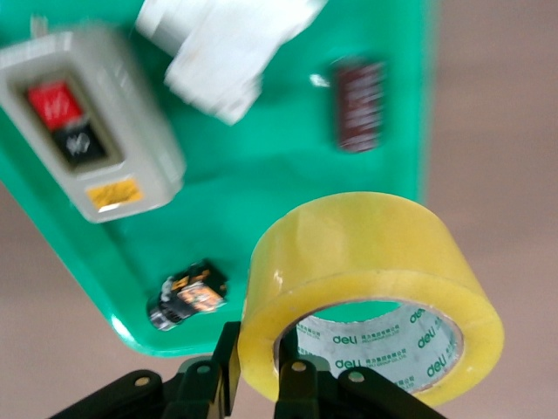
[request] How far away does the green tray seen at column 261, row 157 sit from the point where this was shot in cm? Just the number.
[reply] 23.7
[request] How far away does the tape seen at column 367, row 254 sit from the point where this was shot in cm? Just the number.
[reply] 11.8
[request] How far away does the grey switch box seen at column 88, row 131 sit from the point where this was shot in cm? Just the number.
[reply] 17.1
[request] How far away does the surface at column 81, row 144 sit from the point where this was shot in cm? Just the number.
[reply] 17.4
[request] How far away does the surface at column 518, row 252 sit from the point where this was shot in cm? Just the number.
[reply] 29.3
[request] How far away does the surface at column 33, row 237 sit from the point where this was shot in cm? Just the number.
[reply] 27.3
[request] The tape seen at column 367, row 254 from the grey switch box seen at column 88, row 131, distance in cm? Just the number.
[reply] 15.0
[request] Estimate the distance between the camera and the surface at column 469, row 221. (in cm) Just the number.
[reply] 27.2
